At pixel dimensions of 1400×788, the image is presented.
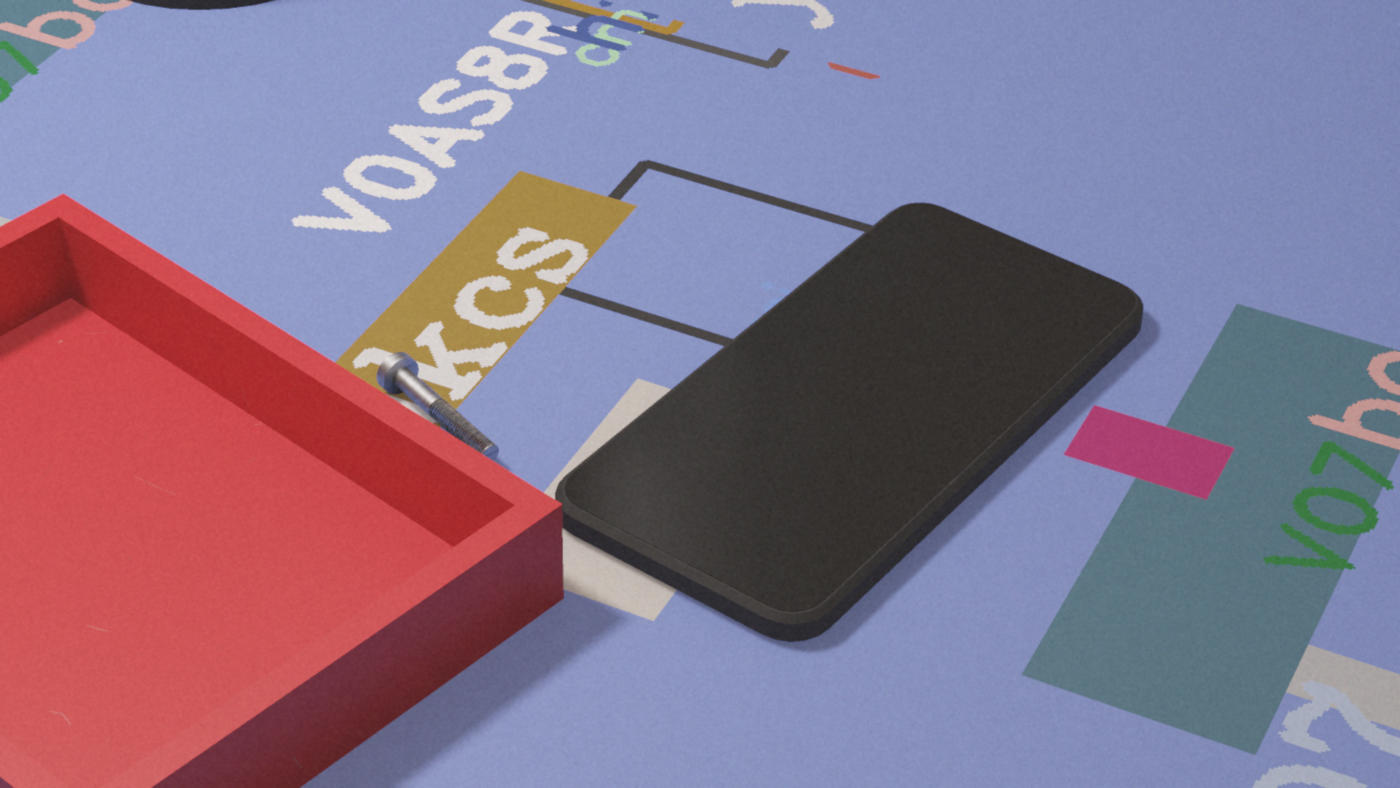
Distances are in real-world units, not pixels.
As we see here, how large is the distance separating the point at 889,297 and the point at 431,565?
15.2 centimetres

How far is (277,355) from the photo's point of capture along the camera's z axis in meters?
0.629

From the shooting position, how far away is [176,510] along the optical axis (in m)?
0.624

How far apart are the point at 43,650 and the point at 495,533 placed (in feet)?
0.313

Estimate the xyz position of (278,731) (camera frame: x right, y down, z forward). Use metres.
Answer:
(-0.080, 0.064, 0.552)

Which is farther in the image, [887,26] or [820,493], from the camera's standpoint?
[887,26]

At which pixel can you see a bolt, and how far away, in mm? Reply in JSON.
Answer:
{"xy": [409, 383], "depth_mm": 653}

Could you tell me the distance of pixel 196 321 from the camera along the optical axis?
2.120 ft

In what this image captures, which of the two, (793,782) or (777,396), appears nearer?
(793,782)

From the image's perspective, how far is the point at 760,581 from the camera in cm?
60.1

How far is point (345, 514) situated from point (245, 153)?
0.147 metres

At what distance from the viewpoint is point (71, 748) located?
1.865 ft

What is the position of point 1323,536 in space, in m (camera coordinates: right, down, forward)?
(0.135, 0.031, 0.628)

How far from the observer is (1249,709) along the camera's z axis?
586 mm

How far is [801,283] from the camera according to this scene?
68.5cm

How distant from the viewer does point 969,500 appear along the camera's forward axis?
0.635 meters

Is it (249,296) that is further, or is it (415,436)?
(249,296)

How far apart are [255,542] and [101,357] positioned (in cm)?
7.6
